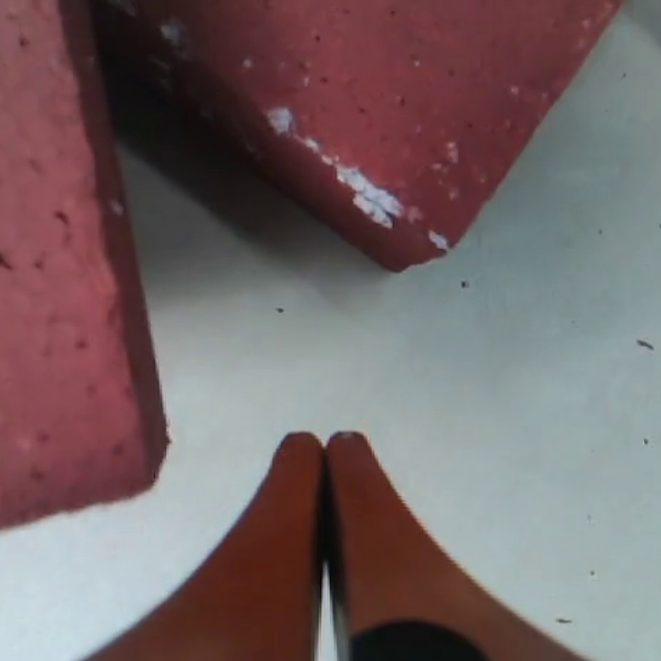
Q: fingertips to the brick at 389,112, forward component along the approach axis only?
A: Approximately 42 mm.
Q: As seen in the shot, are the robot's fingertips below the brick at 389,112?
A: Yes.
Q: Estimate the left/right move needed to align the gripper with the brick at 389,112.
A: Right by 13 mm.
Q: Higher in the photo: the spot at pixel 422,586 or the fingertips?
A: The fingertips.
